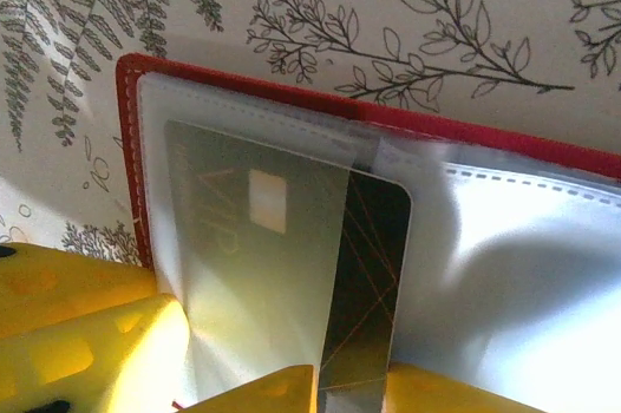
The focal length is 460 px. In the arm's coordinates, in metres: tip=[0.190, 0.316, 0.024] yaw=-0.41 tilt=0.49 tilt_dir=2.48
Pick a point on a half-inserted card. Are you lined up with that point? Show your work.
Half-inserted card: at (368, 271)
Going straight down, the gripper lands at: (348, 387)
Offset right in the picture ≈ 0.005 m
Offset up in the picture ≈ 0.028 m
Picture right, in the arm's axes = (cos(yaw), sin(yaw)) = (cos(-0.41), sin(-0.41)) = (0.917, -0.399)
Picture up, in the arm's axes = (-sin(yaw), cos(yaw)) = (0.399, 0.917)
Move = offset right × picture right + offset up × picture up = 0.005 × (0.917, -0.399) + 0.028 × (0.399, 0.917) = (0.016, 0.024) m
Target = tip + move = (0.190, 0.316) + (0.016, 0.024) = (0.206, 0.340) m
Distance to move = √(0.016² + 0.024²) = 0.029 m
Lined up (within 0.02 m)? 0.029 ≥ 0.02, so no
